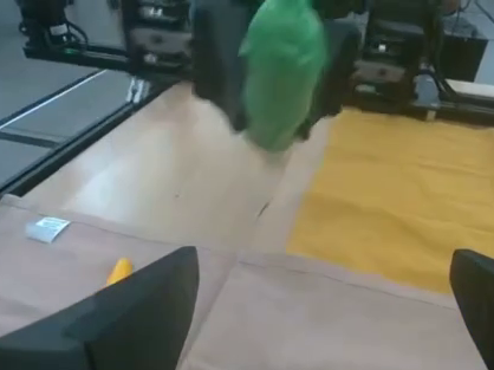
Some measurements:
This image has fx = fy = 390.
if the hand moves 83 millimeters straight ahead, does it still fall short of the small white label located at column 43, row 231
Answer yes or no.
Yes
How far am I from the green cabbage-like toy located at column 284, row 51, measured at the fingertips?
Roughly 84 millimeters
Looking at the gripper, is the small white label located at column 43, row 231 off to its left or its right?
Left
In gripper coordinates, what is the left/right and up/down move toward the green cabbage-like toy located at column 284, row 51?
11 millimeters left / 61 millimeters up
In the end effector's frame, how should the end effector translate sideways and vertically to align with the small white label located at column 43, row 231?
217 millimeters left / 75 millimeters down
